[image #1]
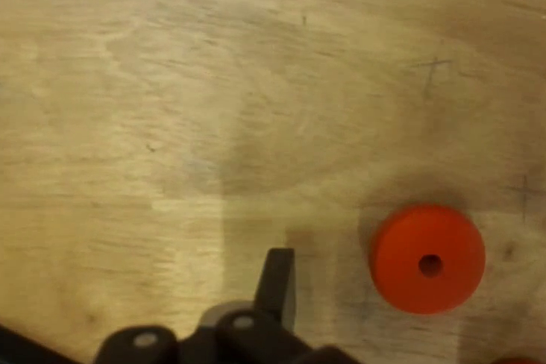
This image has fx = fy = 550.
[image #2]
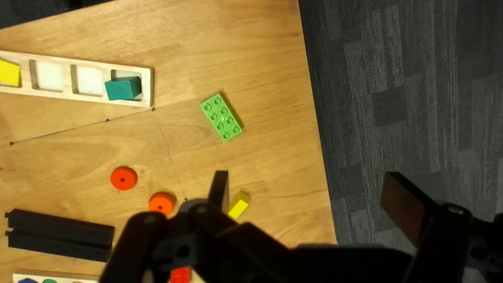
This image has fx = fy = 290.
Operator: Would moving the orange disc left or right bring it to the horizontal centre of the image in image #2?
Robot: right
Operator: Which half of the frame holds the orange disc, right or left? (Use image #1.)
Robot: right
